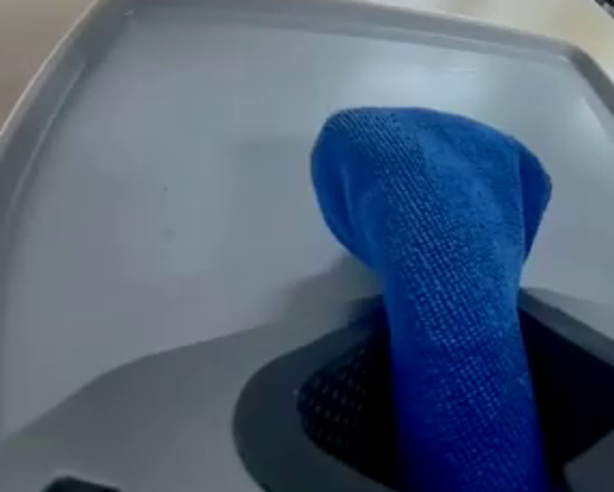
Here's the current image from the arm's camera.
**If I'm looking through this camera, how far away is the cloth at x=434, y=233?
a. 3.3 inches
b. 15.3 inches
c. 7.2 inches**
a

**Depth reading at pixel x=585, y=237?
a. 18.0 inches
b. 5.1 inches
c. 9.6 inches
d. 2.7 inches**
b

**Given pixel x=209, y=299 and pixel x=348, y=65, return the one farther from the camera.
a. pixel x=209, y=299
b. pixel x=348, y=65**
b

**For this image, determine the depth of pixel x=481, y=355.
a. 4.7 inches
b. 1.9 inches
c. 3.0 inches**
c

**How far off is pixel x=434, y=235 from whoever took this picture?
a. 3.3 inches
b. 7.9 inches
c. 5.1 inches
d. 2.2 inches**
a

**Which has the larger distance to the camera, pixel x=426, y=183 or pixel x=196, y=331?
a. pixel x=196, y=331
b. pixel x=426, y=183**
a

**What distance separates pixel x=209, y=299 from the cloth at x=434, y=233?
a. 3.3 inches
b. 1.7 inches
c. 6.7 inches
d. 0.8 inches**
a

